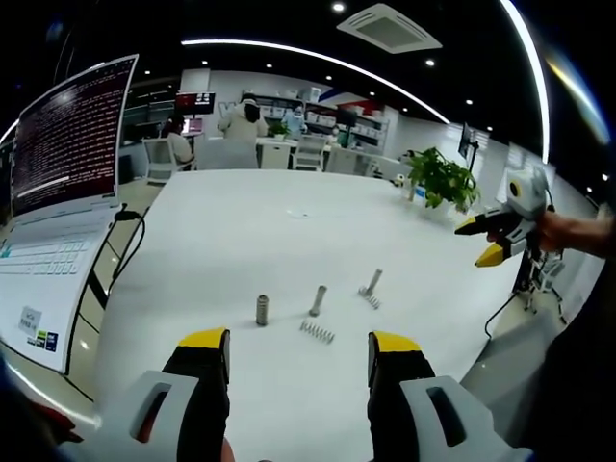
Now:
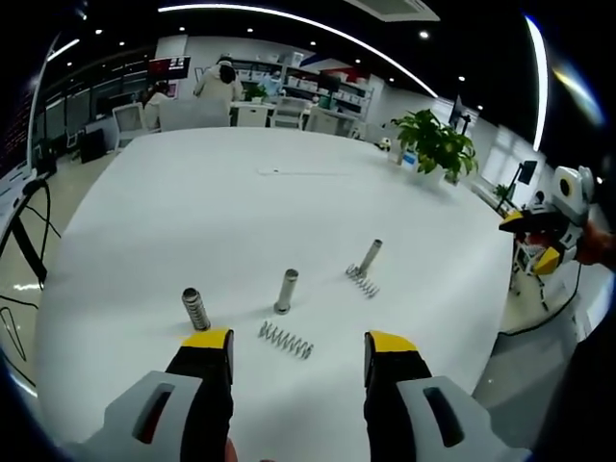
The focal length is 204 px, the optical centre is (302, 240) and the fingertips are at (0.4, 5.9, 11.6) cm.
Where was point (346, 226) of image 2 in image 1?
[360, 258]
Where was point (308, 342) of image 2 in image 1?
[331, 332]
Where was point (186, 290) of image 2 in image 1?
[260, 296]
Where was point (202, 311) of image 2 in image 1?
[266, 310]
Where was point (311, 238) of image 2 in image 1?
[334, 267]
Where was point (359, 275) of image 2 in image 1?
[367, 294]
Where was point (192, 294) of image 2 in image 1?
[264, 298]
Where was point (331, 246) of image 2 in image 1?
[348, 273]
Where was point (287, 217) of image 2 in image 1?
[316, 251]
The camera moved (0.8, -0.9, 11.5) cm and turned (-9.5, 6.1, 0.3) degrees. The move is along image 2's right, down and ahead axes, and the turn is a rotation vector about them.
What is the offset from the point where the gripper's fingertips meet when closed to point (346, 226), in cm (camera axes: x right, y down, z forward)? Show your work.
In image 1: (360, 258)
Lens distortion: small
Corrected for the turn = (360, 258) rotated by (9.5, -6.1, -0.3) degrees = (337, 224)
Parallax in x = 337 - 346 = -9 px, too small to triangulate
Estimated depth ~ 35.4 cm
Right of the camera = (x - centre x) * depth / focal length = (346 - 302) * 35.4 / 204 = 7.6 cm
Down from the camera = (y - centre y) * depth / focal length = (226 - 240) * 35.4 / 204 = -2.4 cm
From the fingertips = (right, down, depth) - fingertips = (7.6, -2.4, 35.4) - (0.4, 5.9, 11.6) = (7.2, -8.3, 23.8) cm
Between the fingers? no
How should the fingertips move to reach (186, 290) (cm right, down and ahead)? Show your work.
In image 1: (260, 296)
Lens distortion: too large to triangulate
Estimated depth ~ 13.3 cm
Right of the camera ~ -8.8 cm
Down from the camera ~ 3.8 cm
From the fingertips = (right, down, depth) - fingertips = (-8.8, 3.8, 13.3) - (0.4, 5.9, 11.6) = (-9.2, -2.1, 1.7) cm
Between the fingers? no
